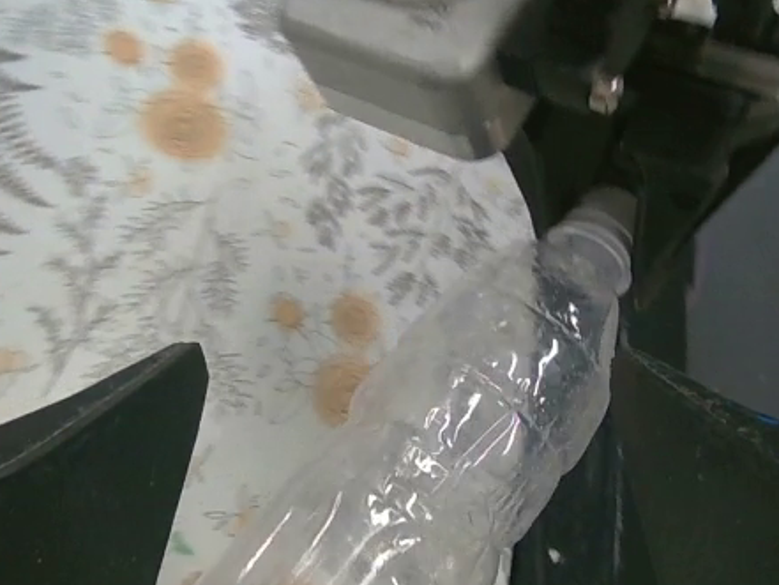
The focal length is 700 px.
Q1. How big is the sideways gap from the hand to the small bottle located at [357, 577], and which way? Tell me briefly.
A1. That's 1.3 centimetres to the left.

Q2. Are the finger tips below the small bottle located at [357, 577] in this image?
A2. No.

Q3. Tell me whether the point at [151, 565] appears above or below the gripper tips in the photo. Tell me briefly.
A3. In the photo, the point at [151, 565] is below the gripper tips.

